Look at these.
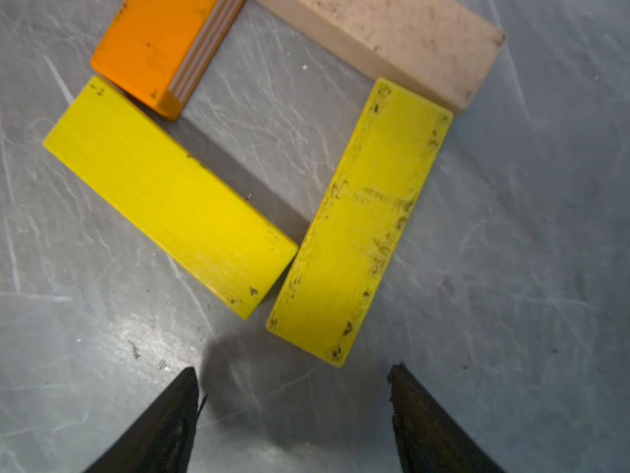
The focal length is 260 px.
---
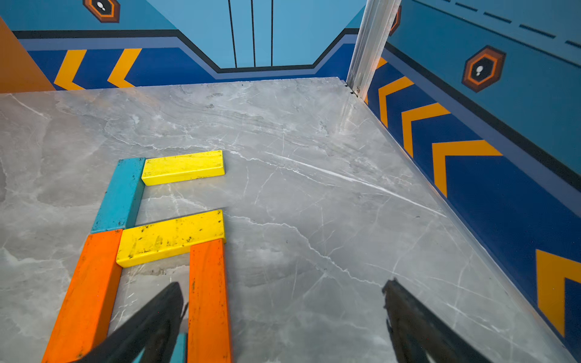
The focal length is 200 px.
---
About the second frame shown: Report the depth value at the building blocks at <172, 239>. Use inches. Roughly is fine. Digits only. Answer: 7
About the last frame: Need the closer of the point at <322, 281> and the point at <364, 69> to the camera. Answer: point at <322, 281>
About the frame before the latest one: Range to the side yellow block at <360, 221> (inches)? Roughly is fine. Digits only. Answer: 4
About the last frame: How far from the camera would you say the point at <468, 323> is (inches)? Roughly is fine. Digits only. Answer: 7
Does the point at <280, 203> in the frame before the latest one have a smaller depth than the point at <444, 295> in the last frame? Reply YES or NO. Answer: YES
